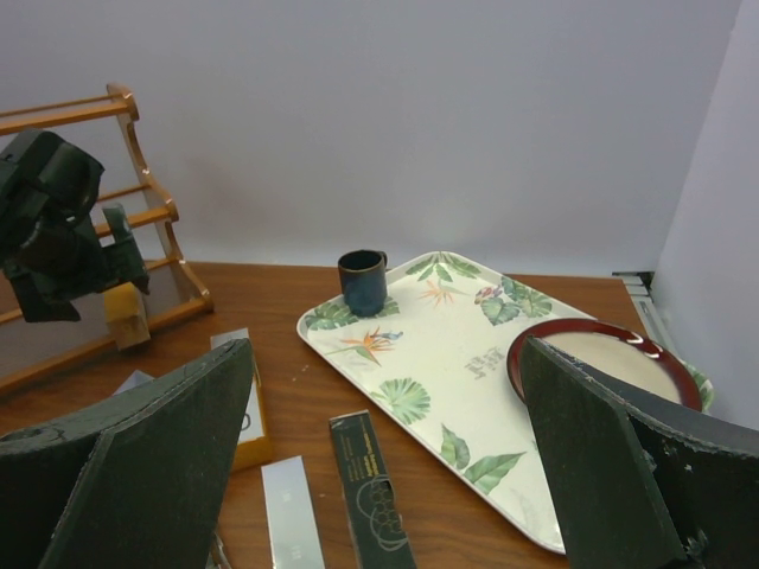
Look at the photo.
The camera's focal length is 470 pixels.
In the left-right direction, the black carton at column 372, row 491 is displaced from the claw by 0.5 inches to the left.
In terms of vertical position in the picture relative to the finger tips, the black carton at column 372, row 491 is further down.
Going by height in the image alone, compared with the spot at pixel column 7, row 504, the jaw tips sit higher.
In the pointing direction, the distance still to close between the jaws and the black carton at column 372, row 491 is 1.6 inches.
